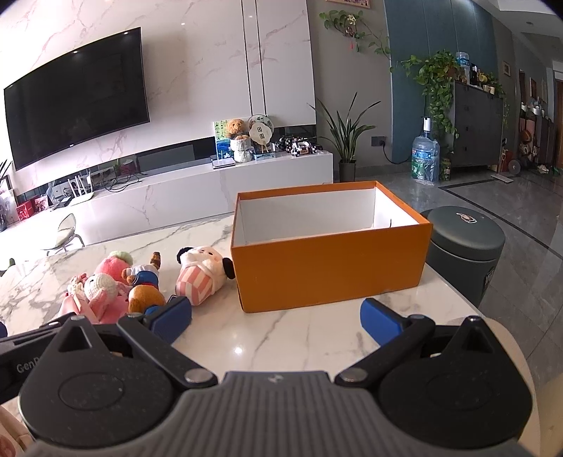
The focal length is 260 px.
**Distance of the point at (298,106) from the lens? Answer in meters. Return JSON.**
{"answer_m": 1.77}

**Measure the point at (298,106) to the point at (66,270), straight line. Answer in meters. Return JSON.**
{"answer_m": 1.78}

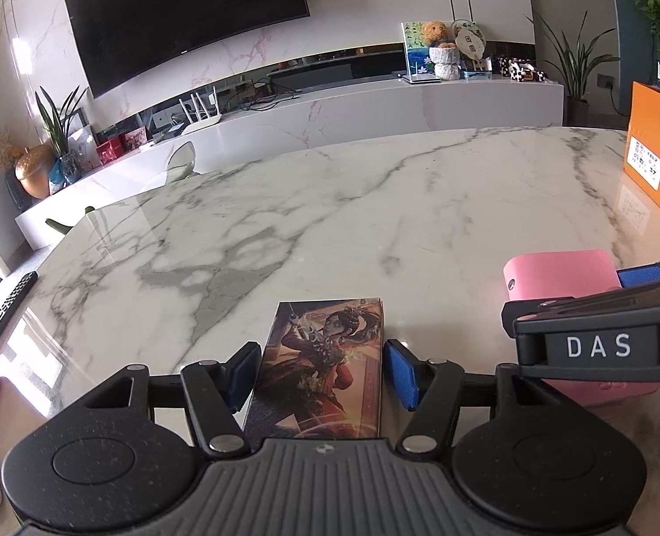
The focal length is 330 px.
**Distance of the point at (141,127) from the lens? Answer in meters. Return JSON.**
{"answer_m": 1.48}

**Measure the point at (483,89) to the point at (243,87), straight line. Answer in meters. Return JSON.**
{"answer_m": 1.13}

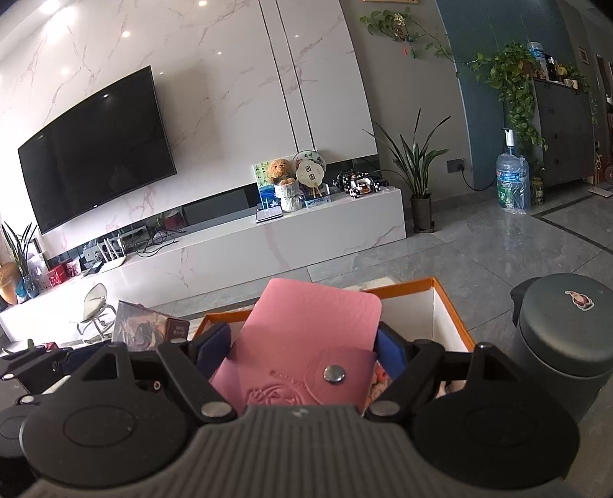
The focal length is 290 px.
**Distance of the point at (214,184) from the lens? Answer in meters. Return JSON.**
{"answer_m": 1.61}

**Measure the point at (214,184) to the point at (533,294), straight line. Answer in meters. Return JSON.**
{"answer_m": 1.61}

